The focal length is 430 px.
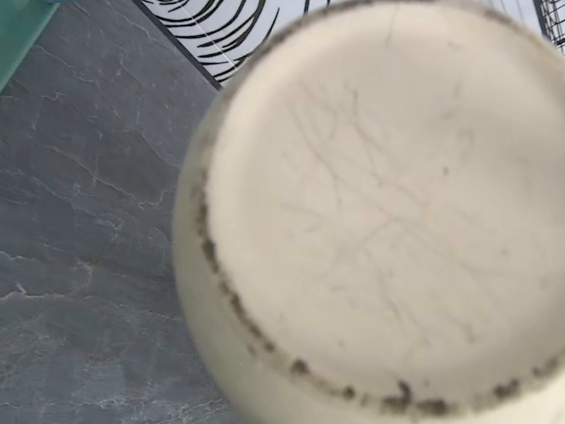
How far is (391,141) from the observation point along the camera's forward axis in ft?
0.20

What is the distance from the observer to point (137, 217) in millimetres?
355

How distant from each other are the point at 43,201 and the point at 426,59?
11.57 inches

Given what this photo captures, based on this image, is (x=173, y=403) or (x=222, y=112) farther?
(x=173, y=403)

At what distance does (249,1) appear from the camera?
46.8cm

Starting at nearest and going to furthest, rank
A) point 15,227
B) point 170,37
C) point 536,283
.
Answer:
1. point 536,283
2. point 15,227
3. point 170,37

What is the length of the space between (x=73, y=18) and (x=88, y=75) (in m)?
0.04

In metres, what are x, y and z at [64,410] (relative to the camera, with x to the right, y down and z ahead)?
(-0.119, 0.106, 0.270)

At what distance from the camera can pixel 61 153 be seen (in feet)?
1.08

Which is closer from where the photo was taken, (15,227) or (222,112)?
(222,112)

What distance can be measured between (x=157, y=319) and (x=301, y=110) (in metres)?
0.30

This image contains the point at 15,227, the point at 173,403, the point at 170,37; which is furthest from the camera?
the point at 170,37

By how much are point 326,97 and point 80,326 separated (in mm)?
275

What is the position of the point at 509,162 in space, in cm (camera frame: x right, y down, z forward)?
(3.3, -0.7, 5.8)

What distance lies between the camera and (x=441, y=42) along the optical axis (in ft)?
0.22

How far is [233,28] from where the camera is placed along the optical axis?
0.49 m

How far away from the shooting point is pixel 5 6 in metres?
0.34

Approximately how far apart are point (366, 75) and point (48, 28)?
35.2 cm

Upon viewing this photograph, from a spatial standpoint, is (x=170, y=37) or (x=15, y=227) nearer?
(x=15, y=227)

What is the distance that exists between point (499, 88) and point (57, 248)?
0.29 meters

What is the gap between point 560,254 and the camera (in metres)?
0.05

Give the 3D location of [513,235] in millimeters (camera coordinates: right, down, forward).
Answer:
(32, 3, 55)

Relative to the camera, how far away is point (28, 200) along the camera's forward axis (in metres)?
0.30
